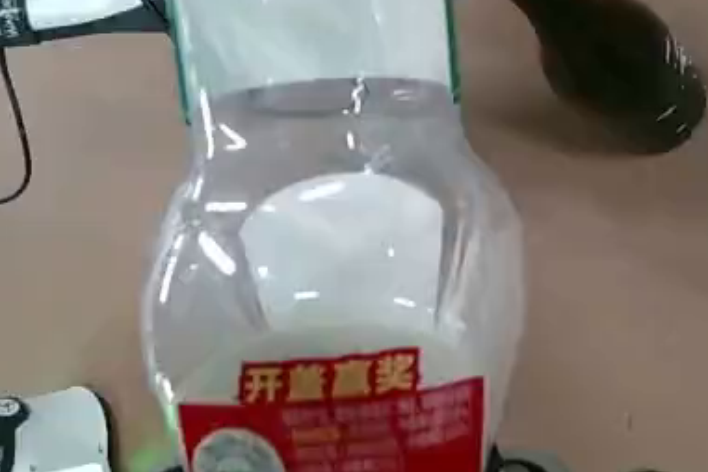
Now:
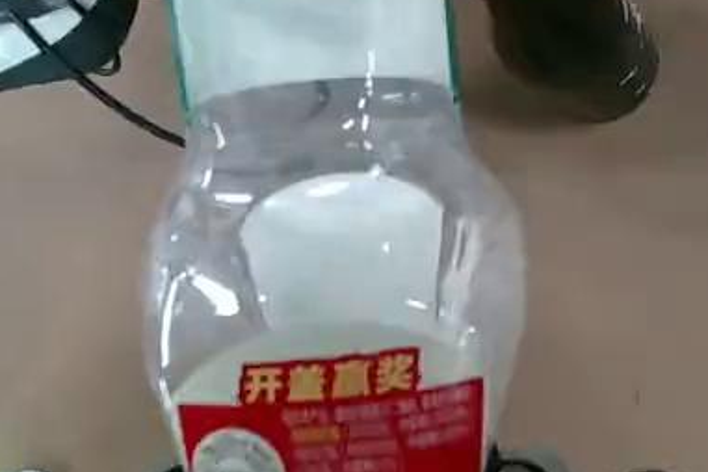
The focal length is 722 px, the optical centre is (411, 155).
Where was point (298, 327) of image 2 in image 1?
moved
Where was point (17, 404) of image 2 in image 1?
[76, 327]
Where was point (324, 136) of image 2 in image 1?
moved
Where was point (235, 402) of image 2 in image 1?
moved
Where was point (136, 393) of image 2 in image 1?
hidden
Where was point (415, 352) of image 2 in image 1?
moved
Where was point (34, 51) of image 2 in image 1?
[137, 2]
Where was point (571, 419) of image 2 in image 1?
[563, 434]
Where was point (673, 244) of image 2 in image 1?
[690, 284]
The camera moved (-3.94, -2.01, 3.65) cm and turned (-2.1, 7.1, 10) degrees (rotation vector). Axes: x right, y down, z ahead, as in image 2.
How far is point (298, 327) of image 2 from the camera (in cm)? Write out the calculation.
Same point in image 1: it moved, so can't triangulate
Depth ~ 9.1 cm
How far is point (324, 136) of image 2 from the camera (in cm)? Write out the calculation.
Same point in image 1: it moved, so can't triangulate
Depth ~ 9.9 cm
